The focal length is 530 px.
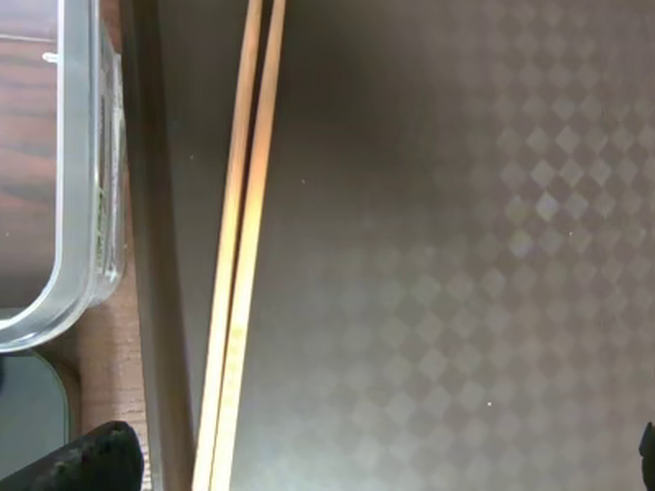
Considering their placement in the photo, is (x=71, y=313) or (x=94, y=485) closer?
(x=94, y=485)

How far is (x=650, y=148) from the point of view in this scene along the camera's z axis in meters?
0.279

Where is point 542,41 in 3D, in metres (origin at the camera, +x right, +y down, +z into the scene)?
(0.115, -0.109, 0.275)

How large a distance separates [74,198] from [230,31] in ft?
0.456

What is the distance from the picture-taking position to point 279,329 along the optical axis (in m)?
0.237

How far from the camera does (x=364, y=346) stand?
0.795 ft

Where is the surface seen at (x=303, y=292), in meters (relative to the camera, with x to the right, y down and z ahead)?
(-0.010, 0.021, 0.241)

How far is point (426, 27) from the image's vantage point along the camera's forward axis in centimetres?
26.4

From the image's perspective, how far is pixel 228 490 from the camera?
0.742 ft

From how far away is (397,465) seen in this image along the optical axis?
23.9cm

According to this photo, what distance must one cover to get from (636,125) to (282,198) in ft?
0.656

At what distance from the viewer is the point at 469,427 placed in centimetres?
24.6

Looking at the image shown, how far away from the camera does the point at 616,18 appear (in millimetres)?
284

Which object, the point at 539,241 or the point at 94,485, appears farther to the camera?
the point at 539,241

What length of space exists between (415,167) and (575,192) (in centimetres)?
9.0

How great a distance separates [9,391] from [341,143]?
16.9 cm

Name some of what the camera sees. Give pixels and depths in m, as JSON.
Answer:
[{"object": "wooden chopsticks", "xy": [249, 249], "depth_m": 0.236}, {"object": "brown tray", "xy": [521, 210], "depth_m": 0.262}]

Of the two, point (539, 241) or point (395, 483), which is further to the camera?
point (539, 241)
